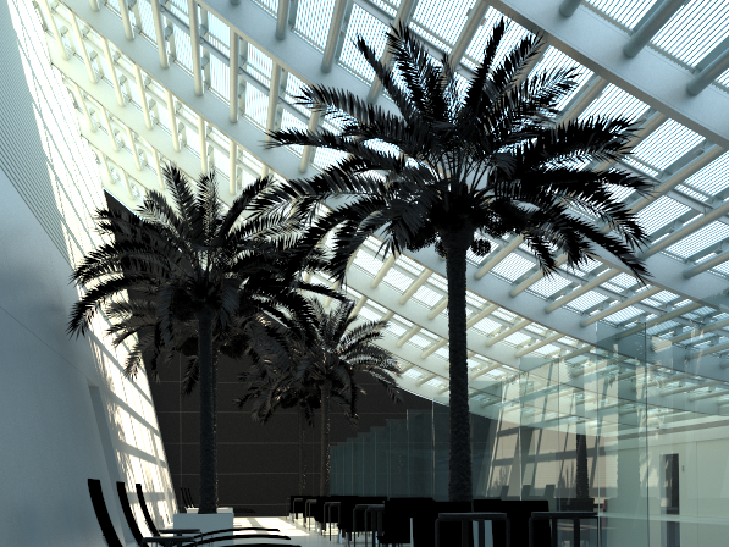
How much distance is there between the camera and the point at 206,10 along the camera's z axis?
2225 centimetres

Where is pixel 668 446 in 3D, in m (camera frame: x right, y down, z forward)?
(2.83, 1.59, 9.65)

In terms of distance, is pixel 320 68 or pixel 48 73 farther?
pixel 48 73

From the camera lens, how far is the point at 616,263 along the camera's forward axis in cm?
1997

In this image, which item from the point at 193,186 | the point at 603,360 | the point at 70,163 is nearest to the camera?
the point at 603,360

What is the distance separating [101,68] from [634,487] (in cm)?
2489

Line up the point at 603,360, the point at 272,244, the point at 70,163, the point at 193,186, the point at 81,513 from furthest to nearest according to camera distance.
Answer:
the point at 193,186, the point at 70,163, the point at 272,244, the point at 81,513, the point at 603,360

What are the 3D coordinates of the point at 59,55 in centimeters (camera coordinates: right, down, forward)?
(-843, -589, 3195)

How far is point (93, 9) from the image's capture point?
25.9 m

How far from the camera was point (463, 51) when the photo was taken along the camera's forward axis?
1639cm

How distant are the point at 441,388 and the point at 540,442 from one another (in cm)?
3034

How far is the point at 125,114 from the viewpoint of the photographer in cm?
3186

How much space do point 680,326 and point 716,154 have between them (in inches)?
249

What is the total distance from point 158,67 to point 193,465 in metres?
20.7

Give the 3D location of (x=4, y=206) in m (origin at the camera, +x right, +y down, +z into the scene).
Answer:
(-4.92, -0.85, 15.45)

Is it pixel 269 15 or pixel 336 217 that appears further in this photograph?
pixel 269 15

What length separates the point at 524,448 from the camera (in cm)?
1288

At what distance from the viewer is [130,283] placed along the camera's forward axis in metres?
18.5

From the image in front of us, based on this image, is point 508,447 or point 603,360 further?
point 508,447

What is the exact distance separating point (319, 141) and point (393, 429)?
11808mm

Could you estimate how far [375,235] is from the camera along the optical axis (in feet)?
84.6

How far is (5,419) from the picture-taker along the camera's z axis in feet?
37.6

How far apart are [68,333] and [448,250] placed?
27.8 ft
